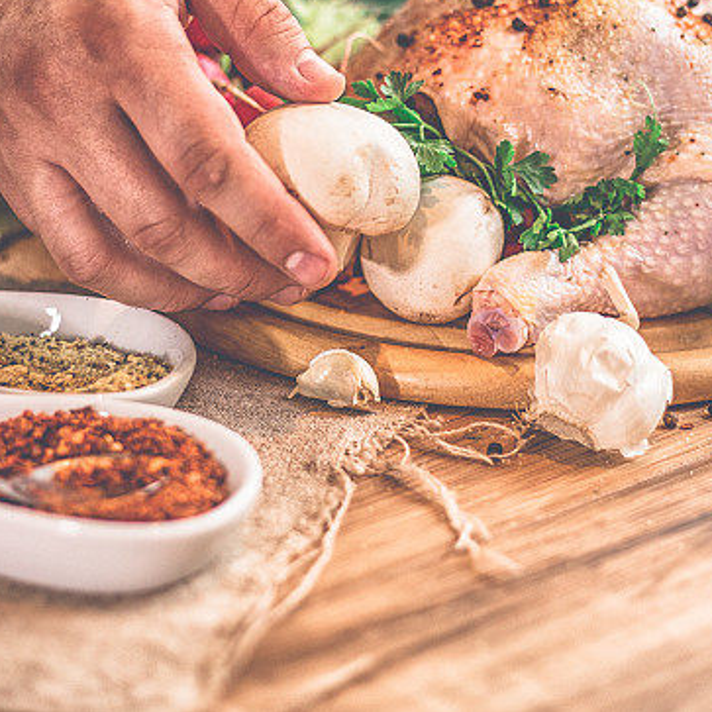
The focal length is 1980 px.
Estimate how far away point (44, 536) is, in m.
0.616
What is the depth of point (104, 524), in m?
0.613
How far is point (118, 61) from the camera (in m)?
0.670
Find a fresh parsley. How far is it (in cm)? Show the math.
Pixel: (518, 171)
Opposite edges: (342, 101), (632, 218)
Size in the image = sqrt((632 - 342)^2 + (218 - 101)^2) = 313 px
Actual size: about 12.3 cm
Distance from the camera = focal length * actual size / size in the image = 1980 * 12.3 / 313 = 77.8 cm
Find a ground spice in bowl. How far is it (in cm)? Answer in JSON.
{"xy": [108, 477], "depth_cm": 63.2}
